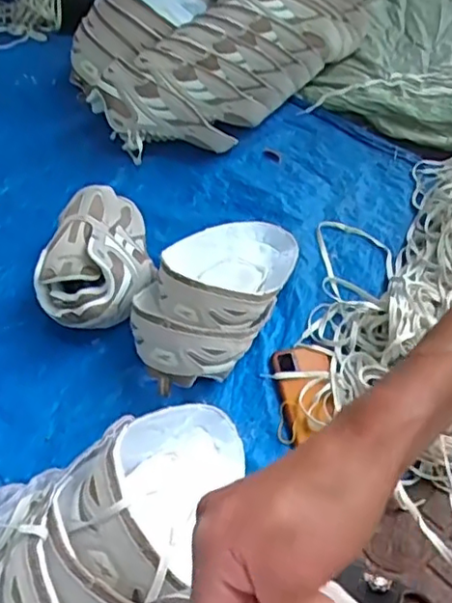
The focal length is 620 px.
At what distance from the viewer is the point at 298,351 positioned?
0.849 m

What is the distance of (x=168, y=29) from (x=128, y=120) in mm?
174

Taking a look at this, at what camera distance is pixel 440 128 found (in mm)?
1080

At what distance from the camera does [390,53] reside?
127.9 centimetres

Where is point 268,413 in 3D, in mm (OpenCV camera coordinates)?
(54, 144, 807)

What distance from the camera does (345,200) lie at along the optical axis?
102.6 centimetres

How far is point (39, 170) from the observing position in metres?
1.110

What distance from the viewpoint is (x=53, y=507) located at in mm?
577

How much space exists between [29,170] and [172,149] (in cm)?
25.8

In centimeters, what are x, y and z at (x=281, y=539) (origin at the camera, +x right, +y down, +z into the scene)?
(2.0, 8.7, 23.2)

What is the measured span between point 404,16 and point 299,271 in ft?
2.564

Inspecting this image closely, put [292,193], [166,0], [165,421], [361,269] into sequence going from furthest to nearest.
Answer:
[166,0] → [292,193] → [361,269] → [165,421]

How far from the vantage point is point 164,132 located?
1.077 m

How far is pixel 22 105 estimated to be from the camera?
121.4cm

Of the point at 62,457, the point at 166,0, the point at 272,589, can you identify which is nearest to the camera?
the point at 272,589

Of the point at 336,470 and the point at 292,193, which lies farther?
the point at 292,193

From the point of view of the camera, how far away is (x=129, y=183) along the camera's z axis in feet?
3.566

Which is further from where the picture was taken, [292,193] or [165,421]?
[292,193]

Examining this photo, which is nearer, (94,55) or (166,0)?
(94,55)

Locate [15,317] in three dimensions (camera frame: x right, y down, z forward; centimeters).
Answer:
(-30.4, 2.3, 91.5)

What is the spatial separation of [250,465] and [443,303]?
13.54 inches

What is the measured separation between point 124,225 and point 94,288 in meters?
0.163

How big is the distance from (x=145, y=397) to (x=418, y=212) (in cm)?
52.5
